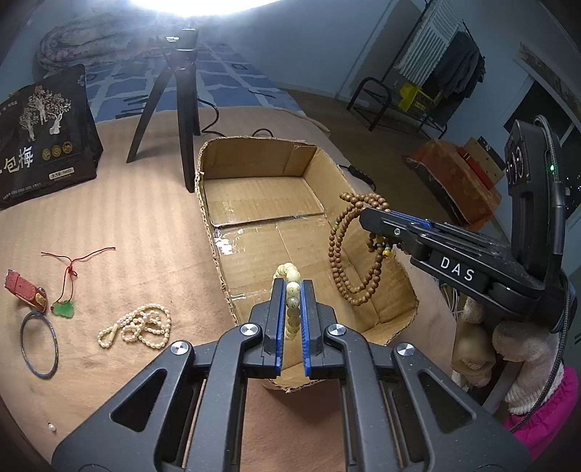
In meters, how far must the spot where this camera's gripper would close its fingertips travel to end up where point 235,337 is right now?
0.06

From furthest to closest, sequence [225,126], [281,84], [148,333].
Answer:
[281,84], [225,126], [148,333]

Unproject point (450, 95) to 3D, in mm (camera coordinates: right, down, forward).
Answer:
(1555, -1301, 1471)

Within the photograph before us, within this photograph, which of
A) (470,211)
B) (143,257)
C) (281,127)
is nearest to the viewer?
(143,257)

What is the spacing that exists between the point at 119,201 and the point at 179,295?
146mm

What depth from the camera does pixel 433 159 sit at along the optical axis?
1.27 m

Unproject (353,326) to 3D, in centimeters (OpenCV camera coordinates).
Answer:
(6.7, 10.7, 22.1)

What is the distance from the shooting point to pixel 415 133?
222.0 centimetres

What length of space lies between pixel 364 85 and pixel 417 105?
59.5cm

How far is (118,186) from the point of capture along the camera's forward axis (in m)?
0.22

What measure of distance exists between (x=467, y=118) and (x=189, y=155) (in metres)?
3.02

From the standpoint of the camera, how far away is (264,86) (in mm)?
606

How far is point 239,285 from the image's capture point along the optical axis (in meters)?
0.21

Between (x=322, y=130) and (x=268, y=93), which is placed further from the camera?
(x=268, y=93)

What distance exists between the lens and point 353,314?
23.0 centimetres

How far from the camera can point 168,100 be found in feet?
1.30

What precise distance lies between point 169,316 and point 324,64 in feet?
6.50

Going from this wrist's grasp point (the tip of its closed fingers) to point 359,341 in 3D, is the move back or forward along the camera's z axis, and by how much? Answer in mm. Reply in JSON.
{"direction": "back", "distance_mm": 59}

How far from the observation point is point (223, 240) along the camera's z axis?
23.5 centimetres

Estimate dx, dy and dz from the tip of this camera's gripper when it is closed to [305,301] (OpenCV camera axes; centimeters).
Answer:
(0.7, -0.1, -2.9)

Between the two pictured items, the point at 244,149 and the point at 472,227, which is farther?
the point at 472,227

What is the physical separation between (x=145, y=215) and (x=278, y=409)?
24.8 cm

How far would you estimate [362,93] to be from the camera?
182.6 cm

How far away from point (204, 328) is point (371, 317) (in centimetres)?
18.2

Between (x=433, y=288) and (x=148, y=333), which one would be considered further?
(x=433, y=288)

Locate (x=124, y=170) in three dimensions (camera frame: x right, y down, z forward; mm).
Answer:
(-234, -83, 241)

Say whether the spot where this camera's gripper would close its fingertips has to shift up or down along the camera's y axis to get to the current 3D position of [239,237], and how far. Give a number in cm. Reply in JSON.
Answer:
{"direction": "up", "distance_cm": 2.5}
